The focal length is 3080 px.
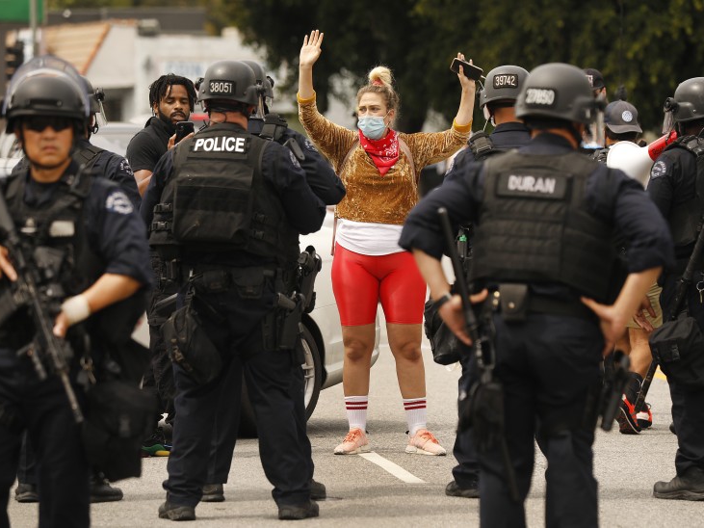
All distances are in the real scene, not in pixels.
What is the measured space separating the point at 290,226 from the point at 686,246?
2.31 m

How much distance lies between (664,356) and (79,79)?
181 inches

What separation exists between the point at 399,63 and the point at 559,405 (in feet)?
199

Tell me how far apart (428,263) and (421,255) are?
39 millimetres

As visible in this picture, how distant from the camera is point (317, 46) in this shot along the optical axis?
17.5m

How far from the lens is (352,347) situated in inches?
714

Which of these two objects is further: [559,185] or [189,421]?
[189,421]

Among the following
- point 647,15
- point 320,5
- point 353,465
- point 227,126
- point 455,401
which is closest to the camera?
point 227,126

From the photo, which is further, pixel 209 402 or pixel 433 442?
pixel 433 442

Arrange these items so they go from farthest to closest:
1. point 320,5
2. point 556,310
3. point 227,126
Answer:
point 320,5 → point 227,126 → point 556,310

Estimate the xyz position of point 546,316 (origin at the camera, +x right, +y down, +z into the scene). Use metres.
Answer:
(0.70, 0.19, 11.10)

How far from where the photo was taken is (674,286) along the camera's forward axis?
15.9 meters

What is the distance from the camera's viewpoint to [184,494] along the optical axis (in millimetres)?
14544

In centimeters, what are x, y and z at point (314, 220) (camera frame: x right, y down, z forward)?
(-18, -21, 1452)

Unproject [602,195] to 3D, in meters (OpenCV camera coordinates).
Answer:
(0.90, -0.25, 11.07)

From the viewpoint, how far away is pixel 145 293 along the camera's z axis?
1136 centimetres

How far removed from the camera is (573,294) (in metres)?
11.2

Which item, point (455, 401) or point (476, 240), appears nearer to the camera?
point (476, 240)

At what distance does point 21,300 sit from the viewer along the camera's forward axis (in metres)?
10.8

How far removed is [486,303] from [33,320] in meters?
1.67

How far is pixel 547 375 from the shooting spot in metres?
11.1

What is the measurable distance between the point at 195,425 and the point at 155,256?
3.37 metres

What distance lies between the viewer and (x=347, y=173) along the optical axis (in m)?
18.1
